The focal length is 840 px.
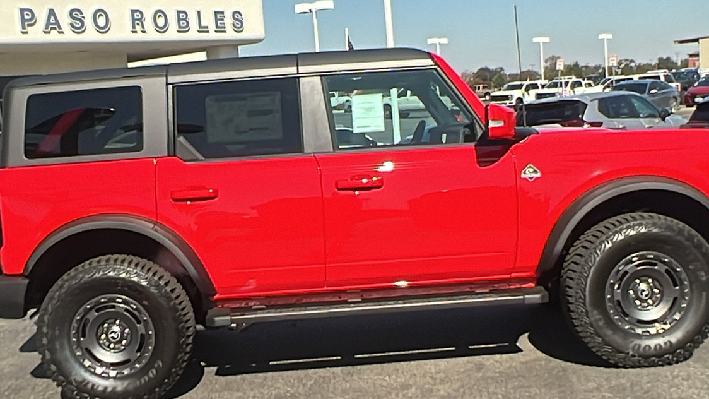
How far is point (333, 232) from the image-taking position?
4805 millimetres

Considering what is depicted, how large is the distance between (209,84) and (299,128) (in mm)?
593

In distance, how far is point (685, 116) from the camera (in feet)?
101

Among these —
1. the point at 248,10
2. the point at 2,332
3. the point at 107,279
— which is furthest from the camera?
the point at 248,10

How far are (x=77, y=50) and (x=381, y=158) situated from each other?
2591 cm

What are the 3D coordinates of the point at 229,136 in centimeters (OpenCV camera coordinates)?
(-73, -37, 491)

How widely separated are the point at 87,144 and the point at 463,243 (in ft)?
7.44

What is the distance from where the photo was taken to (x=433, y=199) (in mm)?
4822

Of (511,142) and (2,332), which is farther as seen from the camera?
(2,332)

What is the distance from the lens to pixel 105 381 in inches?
188

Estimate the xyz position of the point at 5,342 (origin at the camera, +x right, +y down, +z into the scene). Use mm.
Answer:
(-2650, 1084, 6299)

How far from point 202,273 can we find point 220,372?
0.92 m

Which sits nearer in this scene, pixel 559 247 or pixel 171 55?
pixel 559 247

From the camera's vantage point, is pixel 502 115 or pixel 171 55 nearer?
pixel 502 115

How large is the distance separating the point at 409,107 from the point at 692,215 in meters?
1.94

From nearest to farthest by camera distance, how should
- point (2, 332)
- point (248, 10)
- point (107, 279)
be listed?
1. point (107, 279)
2. point (2, 332)
3. point (248, 10)

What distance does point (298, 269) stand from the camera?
486 cm

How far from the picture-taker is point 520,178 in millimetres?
4884

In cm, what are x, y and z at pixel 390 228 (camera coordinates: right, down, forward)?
(21, 17, 482)

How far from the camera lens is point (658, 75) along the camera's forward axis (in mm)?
54316

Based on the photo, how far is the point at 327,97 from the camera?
495cm

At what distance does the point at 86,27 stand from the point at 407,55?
24.7 metres

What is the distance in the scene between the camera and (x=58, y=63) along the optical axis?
94.7ft
